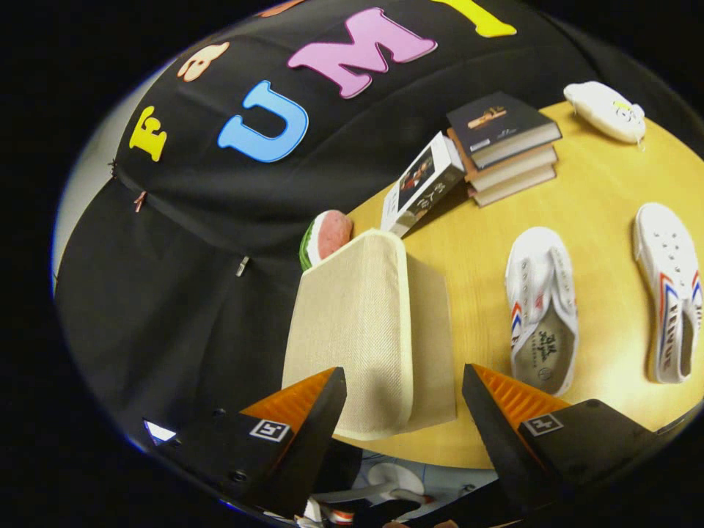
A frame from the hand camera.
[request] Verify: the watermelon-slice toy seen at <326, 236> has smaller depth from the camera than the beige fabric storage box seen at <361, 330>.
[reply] No.
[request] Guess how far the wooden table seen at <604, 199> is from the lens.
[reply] It's about 19.0 cm away.
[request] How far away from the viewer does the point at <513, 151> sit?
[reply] The camera is 27.4 cm from the point at <513, 151>.
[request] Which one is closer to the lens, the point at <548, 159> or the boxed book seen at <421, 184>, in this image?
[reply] That's the point at <548, 159>.
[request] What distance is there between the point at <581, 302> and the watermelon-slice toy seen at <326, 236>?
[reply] Straight line: 58.5 cm.
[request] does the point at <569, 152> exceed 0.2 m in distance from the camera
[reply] Yes.
